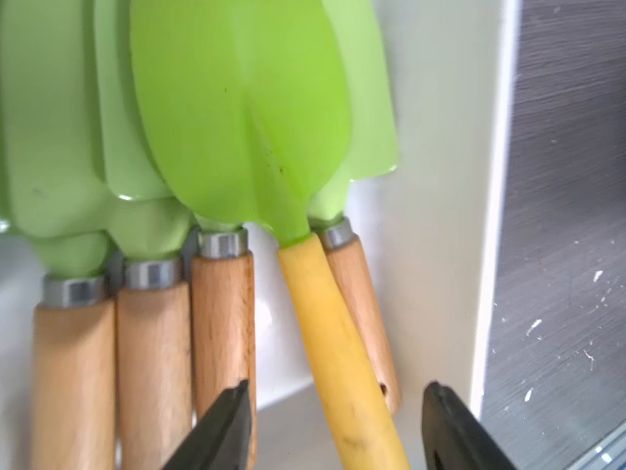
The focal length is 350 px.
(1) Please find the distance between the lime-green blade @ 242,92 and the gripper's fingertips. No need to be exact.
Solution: Approximately 0.09m
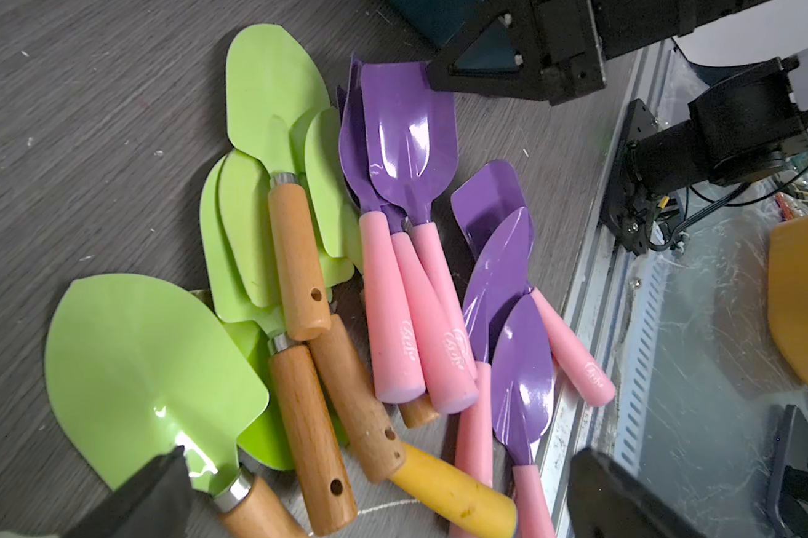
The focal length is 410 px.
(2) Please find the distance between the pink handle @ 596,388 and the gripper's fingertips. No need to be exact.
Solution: Approximately 0.28m
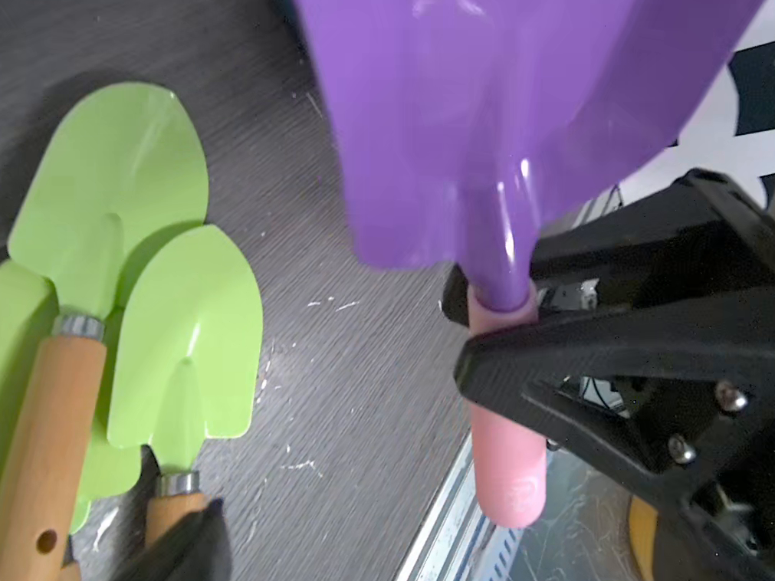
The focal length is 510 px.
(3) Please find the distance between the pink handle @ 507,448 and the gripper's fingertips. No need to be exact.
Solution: Approximately 0.05m
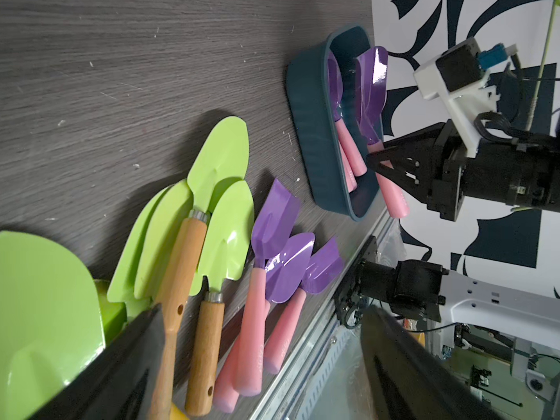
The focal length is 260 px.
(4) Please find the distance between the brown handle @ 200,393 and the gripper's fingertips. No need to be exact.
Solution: Approximately 0.17m
